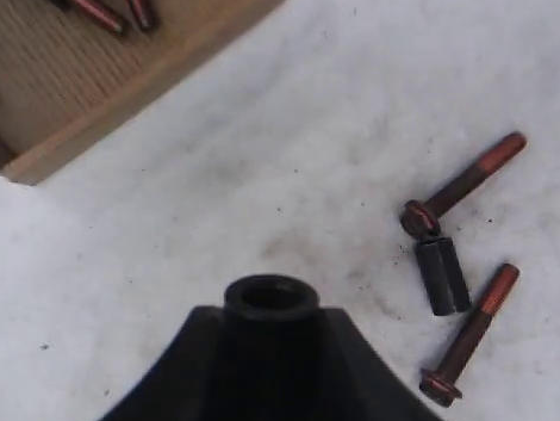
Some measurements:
Please tell me the depth of the brown cardboard box at (162, 76) as seen from the camera.
Answer:
24.3 cm
The black cylindrical metal sleeve at (268, 398) vs the spot at (402, 299): is the first one nearer the camera?
Answer:
Yes
How far back from the lens is the spot at (13, 96)?
Answer:
26.1 cm
How far back from the lens is the spot at (219, 335)?
Answer:
10.3 cm
What is the depth value of the spot at (7, 270)?
Answer:
26.0 cm
